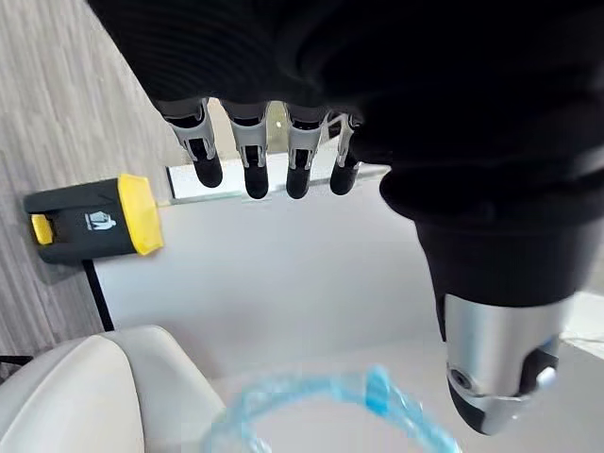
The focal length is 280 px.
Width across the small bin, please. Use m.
approx. 0.289m
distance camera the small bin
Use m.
approx. 1.128m
